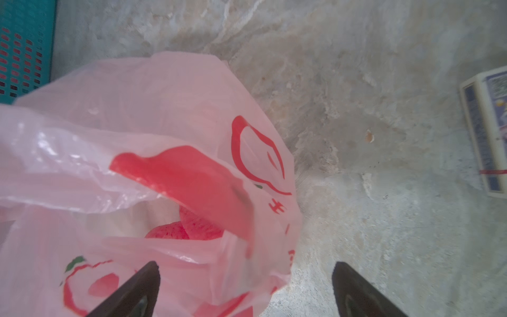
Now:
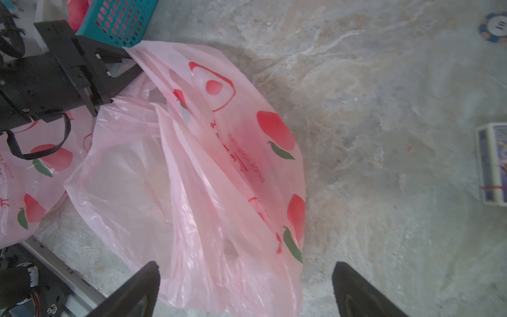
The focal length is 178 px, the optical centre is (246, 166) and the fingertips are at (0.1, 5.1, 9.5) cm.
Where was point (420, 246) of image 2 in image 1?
[406, 268]
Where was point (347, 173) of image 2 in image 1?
[297, 187]
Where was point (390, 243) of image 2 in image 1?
[365, 269]
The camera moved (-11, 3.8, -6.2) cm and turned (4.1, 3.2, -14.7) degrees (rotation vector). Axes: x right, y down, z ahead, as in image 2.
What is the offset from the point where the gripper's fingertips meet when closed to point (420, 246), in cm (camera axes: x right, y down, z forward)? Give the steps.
Same point in image 1: (406, 268)
Lens distortion: small
Corrected for the turn = (406, 268) rotated by (-4.1, -3.2, 14.7) degrees = (364, 318)
Parallax in y = 318 - 246 = 72 px
Pixels from centre = 318 - 166 = 152 px
Depth = (focal length * move down - pixels from centre * move ahead) / parallax = (178 * 3.8 - 152 * (-6.2)) / 72 = (676.4 - (-942.4)) / 72 = 1618.8 / 72 = 22.5 cm
Right of the camera: about 22.2 cm
Down from the camera: about 9.4 cm
From the fingertips = (right, down, depth) - fingertips = (22.2, 9.4, 22.5) - (0.1, 5.1, 9.5) = (22.1, 4.3, 13.0) cm
Between the fingers? no
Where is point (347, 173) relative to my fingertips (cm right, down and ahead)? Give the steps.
Same point in image 1: (297, 187)
Lens distortion: small
Corrected for the turn = (297, 187) rotated by (-4.1, -3.2, 14.7) degrees = (279, 211)
Parallax in x = 279 - 347 = -68 px
Pixels from centre = 279 - 246 = 33 px
Depth = (focal length * move right - pixels from centre * move ahead) / parallax = (178 * (-11) - 33 * (-6.2)) / (-68) = (-1958 - (-204.6)) / (-68) = -1753.4 / (-68) = 25.8 cm
Right of the camera: about 14.8 cm
Down from the camera: about 1.0 cm
From the fingertips = (right, down, depth) - fingertips = (14.8, 1.0, 25.8) - (0.1, 5.1, 9.5) = (14.7, -4.1, 16.3) cm
Between the fingers? no
